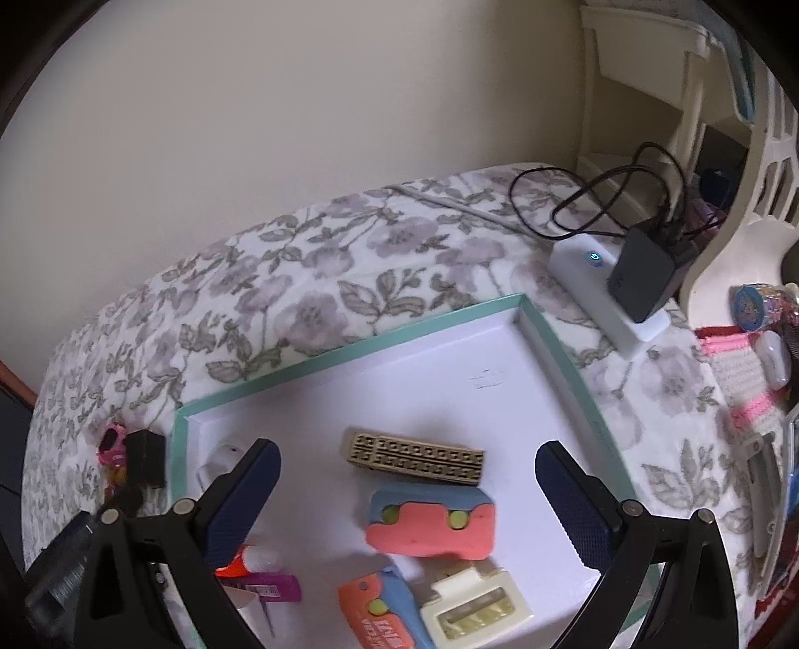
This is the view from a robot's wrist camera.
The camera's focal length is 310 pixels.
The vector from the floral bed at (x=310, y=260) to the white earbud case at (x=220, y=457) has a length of 216 millimetres.
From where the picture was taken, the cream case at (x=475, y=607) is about 115 millimetres away.
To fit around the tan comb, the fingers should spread 21 millimetres.
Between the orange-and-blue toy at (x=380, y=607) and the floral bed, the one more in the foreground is the orange-and-blue toy.
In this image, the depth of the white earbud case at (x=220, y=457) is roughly 188 millimetres.
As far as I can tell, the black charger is 148 millimetres from the camera.
